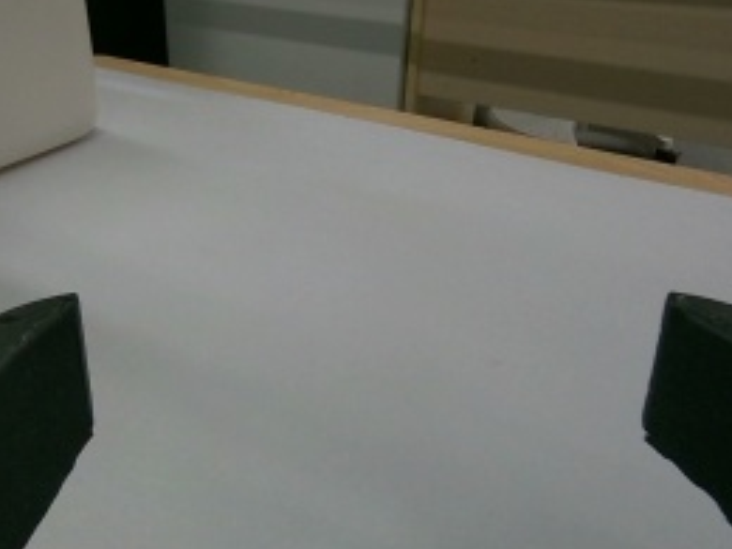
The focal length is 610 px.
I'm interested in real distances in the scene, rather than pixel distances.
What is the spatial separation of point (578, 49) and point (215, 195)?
1222 millimetres

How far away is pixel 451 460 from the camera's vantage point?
0.658ft

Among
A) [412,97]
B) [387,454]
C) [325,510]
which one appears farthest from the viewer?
[412,97]

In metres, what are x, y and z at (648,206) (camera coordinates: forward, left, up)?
(0.368, -0.162, 0.039)

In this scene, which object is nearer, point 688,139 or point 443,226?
point 443,226

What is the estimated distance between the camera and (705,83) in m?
1.287

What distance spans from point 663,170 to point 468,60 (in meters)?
1.090

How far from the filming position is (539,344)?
0.833 ft

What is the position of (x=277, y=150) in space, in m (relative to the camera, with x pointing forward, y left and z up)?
(0.417, 0.061, 0.085)

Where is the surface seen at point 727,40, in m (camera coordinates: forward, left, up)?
(1.234, -0.692, 0.450)

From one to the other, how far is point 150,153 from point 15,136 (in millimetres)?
83

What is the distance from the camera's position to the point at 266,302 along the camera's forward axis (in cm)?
26.8

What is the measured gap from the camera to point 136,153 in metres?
0.403

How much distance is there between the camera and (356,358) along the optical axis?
240 millimetres

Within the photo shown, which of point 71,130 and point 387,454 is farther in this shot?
point 71,130

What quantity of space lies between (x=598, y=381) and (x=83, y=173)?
317 millimetres

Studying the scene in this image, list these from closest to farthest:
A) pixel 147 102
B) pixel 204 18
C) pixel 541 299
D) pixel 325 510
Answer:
pixel 325 510 < pixel 541 299 < pixel 147 102 < pixel 204 18

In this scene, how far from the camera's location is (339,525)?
0.582ft

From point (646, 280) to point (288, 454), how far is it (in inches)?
7.66

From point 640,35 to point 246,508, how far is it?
1.377 m

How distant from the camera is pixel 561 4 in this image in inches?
52.27

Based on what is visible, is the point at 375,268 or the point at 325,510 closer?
the point at 325,510

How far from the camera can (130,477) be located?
0.607 ft
